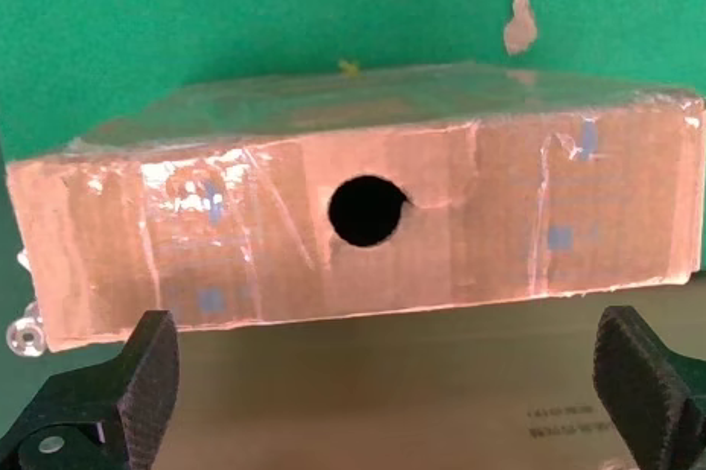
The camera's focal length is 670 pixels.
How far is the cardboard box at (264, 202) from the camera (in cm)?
17.7
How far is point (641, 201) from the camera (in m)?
0.173
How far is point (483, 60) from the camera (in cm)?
37.0
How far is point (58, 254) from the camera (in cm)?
17.9
